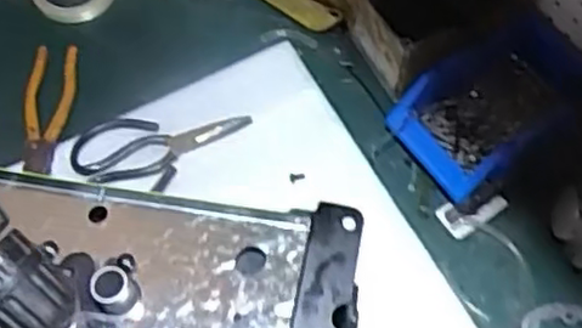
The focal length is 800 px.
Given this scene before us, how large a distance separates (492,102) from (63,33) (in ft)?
1.548

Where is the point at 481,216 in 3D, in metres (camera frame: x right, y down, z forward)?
(0.189, 0.052, 0.806)

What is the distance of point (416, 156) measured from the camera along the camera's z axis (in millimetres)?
814

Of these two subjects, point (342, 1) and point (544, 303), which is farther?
point (342, 1)

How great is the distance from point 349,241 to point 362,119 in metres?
0.379

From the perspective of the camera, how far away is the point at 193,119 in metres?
0.833

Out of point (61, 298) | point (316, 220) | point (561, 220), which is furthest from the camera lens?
point (561, 220)

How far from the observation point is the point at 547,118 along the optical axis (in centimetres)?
77.8

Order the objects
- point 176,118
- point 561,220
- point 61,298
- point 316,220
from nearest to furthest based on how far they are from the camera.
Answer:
point 61,298, point 316,220, point 561,220, point 176,118

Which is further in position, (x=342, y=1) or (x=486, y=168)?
(x=342, y=1)

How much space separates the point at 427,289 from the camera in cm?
76.5

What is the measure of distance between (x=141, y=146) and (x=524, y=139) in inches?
14.84

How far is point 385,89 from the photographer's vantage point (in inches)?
33.43

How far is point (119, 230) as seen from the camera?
532 millimetres

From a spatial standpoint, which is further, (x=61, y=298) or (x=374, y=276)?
(x=374, y=276)

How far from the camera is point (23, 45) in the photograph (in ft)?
2.893

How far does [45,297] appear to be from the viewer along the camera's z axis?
333mm

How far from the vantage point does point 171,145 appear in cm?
82.0

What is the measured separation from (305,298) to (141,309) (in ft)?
0.410

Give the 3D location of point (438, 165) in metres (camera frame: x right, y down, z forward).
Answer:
(0.147, 0.002, 0.811)

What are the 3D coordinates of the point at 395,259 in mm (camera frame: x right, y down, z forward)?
(100, 92, 778)

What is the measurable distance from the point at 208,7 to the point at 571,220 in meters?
0.452

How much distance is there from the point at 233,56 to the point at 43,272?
552 millimetres
